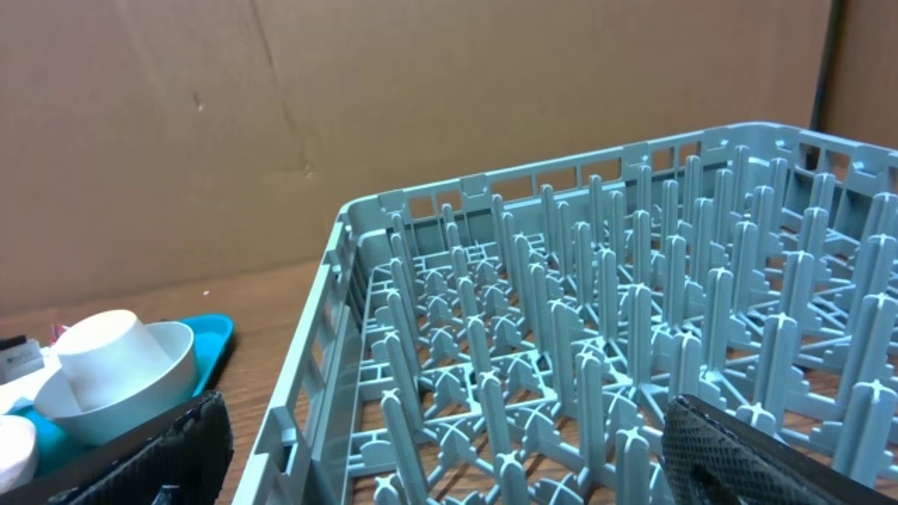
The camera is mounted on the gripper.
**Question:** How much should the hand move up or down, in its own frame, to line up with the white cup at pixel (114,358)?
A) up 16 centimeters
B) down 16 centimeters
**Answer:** B)

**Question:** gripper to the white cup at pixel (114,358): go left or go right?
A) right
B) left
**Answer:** B)

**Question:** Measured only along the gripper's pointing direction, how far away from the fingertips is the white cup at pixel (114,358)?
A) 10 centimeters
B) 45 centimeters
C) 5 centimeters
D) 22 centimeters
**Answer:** D)

